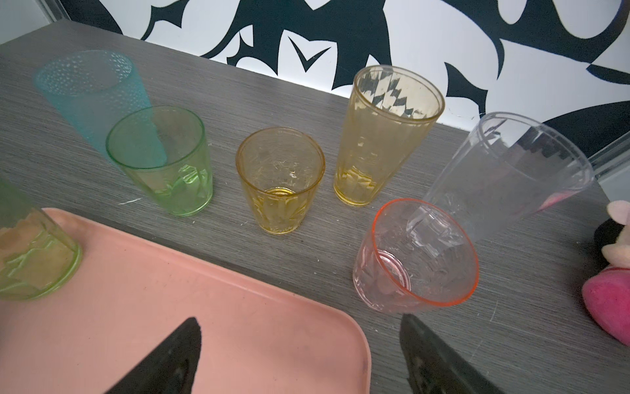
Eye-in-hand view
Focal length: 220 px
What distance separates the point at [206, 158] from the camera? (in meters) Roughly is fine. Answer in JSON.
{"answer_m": 0.23}
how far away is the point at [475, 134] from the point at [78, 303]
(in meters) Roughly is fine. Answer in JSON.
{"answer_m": 0.38}
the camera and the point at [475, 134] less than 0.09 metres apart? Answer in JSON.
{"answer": false}
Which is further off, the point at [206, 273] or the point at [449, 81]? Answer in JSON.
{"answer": "point at [449, 81]"}
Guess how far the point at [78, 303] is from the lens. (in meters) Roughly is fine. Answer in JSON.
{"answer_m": 0.20}
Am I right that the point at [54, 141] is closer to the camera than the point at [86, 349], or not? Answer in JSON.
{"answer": false}
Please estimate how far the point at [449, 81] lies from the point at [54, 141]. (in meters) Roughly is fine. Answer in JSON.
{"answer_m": 0.65}
